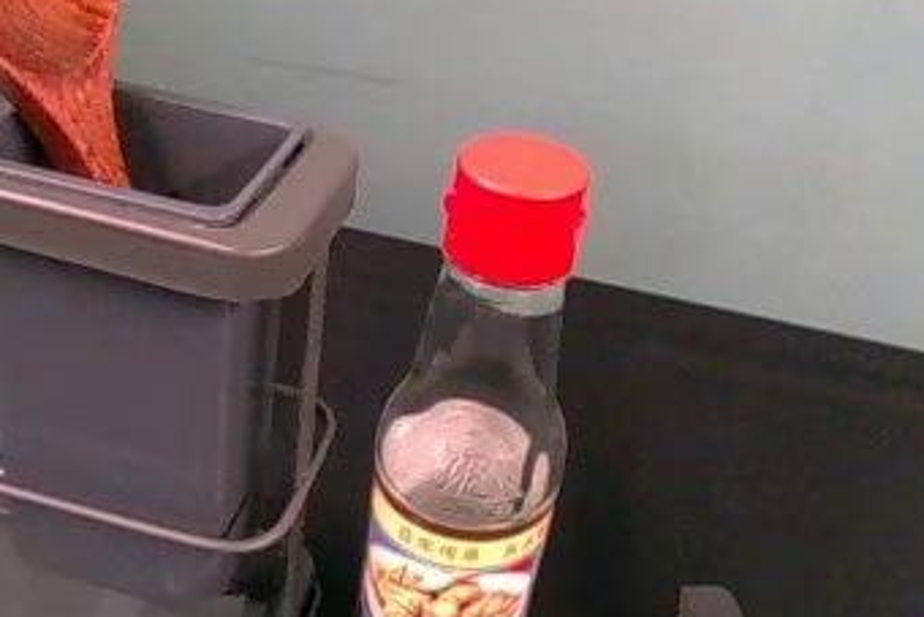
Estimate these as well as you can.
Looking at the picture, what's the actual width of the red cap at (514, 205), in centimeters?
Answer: 2.9 cm
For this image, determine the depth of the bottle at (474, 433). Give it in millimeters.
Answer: 243 mm
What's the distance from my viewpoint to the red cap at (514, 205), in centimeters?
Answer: 21.5 cm
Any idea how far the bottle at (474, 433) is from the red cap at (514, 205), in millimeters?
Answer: 59 mm
